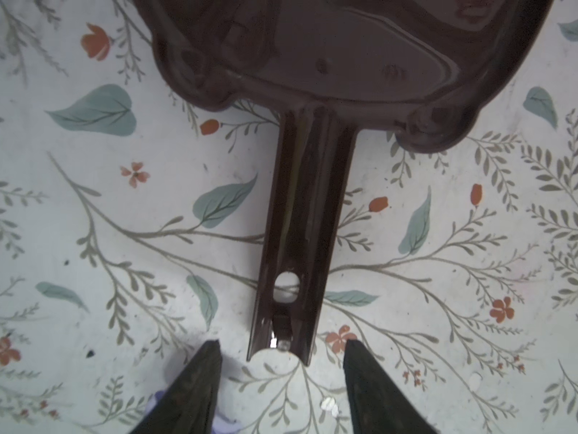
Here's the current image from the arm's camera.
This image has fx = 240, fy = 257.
The depth of the spot at (467,326) is 0.137 metres.
The spot at (418,389) is at a depth of 0.140 metres.
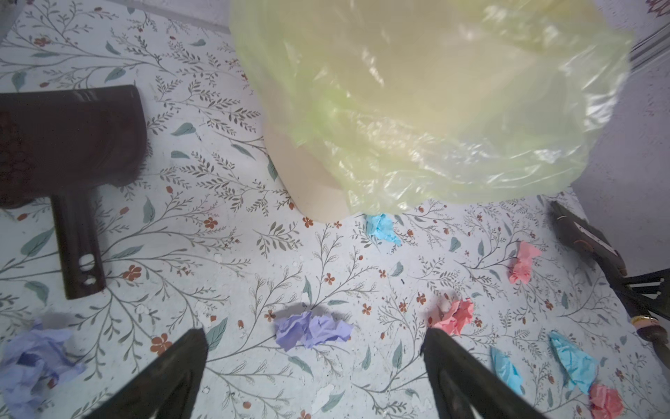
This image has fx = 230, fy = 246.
The depth of the spot at (542,108) is 0.117 metres.
The spot at (326,188) is at a depth of 0.244 metres.
